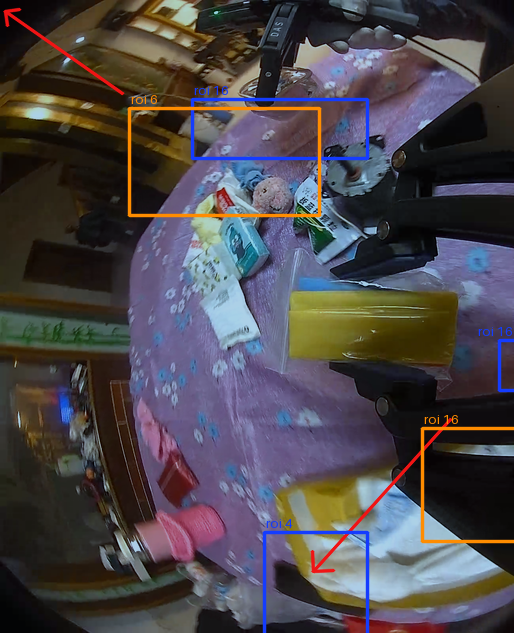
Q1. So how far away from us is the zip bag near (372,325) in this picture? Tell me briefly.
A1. About 3.9 inches from the camera.

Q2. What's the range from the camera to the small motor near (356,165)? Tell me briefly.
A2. About 6.2 inches.

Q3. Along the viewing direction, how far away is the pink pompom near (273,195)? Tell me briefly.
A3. Looks like 10.1 inches.

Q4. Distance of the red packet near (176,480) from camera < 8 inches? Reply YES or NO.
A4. NO

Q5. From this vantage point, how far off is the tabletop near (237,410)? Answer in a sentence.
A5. It's 11.4 inches away.

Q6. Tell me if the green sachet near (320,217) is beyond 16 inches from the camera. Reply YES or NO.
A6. NO

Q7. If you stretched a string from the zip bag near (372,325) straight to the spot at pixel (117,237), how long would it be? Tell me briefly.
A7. 138.6 inches or so.

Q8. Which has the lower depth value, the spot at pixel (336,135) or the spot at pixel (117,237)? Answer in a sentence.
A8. That would be the spot at pixel (336,135).

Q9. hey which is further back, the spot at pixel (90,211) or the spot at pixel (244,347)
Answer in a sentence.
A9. The spot at pixel (90,211) lies farther out.

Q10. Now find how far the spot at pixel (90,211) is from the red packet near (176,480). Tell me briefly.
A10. About 128.0 inches.

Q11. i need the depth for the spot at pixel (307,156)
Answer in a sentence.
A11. I'd estimate 10.1 inches.

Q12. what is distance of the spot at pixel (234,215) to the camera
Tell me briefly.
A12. Depth: 10.2 inches.

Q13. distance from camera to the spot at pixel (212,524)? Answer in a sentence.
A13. It's roughly 11.3 inches from the lens.

